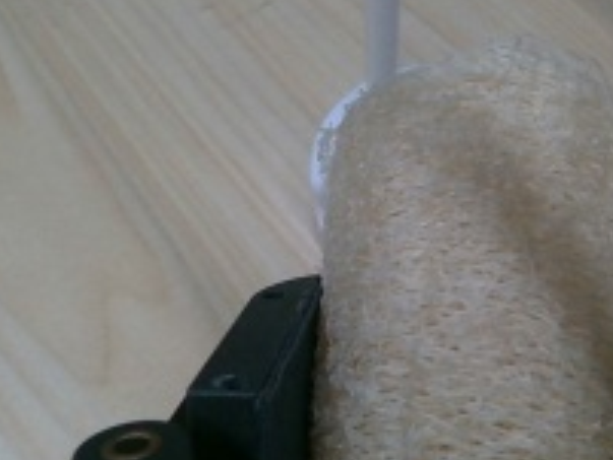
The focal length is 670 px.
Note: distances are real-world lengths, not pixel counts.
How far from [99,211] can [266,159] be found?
45 millimetres

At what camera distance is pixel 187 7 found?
0.22m

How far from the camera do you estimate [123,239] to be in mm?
178

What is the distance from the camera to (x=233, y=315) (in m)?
0.16

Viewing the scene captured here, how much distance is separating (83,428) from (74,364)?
0.02 m

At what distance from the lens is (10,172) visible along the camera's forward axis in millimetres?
191

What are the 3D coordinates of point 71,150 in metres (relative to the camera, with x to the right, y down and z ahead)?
(-0.062, -0.021, 0.193)

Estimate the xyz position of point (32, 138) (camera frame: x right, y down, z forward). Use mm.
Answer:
(-73, -24, 196)

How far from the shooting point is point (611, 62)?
19.6cm

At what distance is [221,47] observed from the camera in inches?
8.23

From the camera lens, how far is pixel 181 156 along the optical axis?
0.19 m

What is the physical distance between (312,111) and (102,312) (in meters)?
0.08

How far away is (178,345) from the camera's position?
16.2 cm

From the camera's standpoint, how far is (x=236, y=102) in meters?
0.20

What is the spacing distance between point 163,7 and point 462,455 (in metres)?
0.19

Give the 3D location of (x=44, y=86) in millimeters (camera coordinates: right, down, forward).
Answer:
(-73, -40, 206)

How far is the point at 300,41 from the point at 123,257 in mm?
84

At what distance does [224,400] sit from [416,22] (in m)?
0.17
